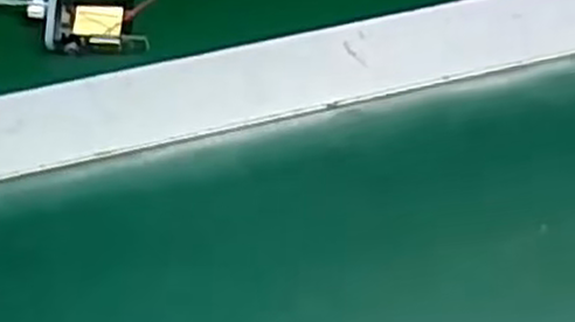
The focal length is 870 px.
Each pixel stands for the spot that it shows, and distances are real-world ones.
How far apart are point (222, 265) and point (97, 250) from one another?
5.6cm

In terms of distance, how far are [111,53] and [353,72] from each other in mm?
124

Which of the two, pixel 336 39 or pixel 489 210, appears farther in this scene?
pixel 336 39

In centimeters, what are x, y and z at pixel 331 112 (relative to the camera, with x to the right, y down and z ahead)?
(2.1, -2.3, 42.2)

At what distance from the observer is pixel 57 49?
1.448ft

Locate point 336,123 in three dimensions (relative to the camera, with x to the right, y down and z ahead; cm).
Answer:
(2.3, -1.8, 41.9)

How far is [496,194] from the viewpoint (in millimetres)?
403

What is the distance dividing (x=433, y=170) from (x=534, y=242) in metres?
0.05

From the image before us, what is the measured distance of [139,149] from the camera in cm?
40.2

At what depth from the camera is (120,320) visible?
0.36 metres

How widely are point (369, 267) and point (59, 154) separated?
0.493ft

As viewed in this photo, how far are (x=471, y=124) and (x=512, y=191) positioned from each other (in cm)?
3.8

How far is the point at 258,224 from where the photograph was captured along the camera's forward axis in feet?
1.28

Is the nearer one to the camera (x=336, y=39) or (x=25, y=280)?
(x=25, y=280)

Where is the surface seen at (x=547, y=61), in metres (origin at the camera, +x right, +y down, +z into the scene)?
(0.128, -0.050, 0.444)

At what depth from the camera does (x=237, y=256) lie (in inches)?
15.13

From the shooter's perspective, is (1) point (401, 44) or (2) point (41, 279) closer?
(2) point (41, 279)

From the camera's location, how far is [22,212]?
0.38 m

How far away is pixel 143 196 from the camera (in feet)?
1.29

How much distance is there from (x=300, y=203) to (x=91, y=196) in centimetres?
9.5

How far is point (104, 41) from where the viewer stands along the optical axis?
44.2 centimetres
